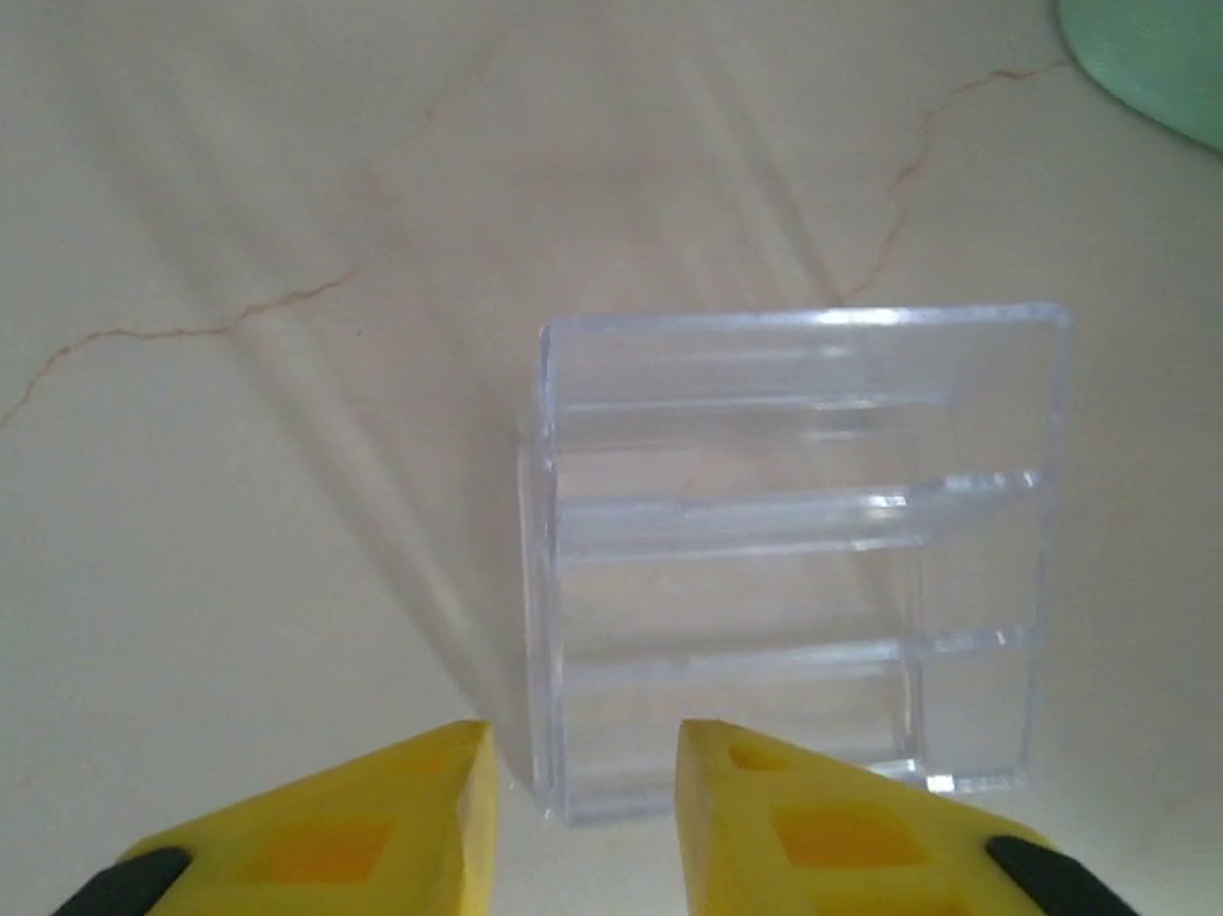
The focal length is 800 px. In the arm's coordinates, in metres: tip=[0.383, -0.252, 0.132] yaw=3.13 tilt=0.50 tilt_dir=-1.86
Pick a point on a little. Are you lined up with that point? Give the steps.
Little: pixel (583, 772)
Spot straight below the gripper: (521, 613)
Gap right in the image ≈ 0.015 m
Gap up in the image ≈ -0.042 m
Image right, in the arm's axes = (cos(yaw), sin(yaw)) = (cos(3.13), sin(3.13)) = (-1.000, 0.012)
Image up, in the arm's axes = (-sin(yaw), cos(yaw)) = (-0.012, -1.000)
Move = gap right × image right + gap up × image up = 0.015 × (-1.000, 0.012) + (-0.042) × (-0.012, -1.000) = (-0.014, 0.042) m
New position = tip + move = (0.383, -0.252) + (-0.014, 0.042) = (0.369, -0.210) m
Distance to move = √((-0.014)² + 0.042²) = 0.044 m
Lined up (within 0.02 m)? 0.044 ≥ 0.02, so no
